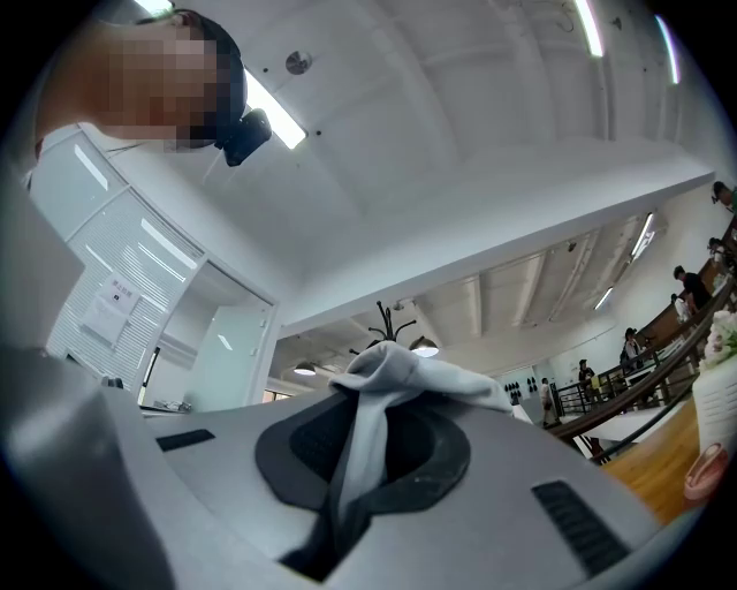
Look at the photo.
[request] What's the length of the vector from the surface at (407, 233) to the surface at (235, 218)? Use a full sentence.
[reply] A straight line from the surface at (407, 233) to the surface at (235, 218) would be 209 centimeters long.
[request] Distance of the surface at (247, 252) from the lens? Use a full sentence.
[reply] In this image, the depth of the surface at (247, 252) is roughly 180 centimeters.
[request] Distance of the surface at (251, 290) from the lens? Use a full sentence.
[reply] The surface at (251, 290) has a depth from the camera of 174 centimeters.
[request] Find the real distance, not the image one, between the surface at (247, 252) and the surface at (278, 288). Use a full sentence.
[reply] The surface at (247, 252) and the surface at (278, 288) sit about 58 centimeters from each other.
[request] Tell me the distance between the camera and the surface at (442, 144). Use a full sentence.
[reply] The range from the camera to the surface at (442, 144) is 170 centimeters.
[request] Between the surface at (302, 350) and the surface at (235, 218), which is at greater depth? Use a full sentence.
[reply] Seen from the camera, of the surface at (302, 350) and the surface at (235, 218) the further one is the surface at (302, 350).
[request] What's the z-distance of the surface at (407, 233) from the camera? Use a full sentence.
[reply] The range from the camera to the surface at (407, 233) is 173 centimeters.
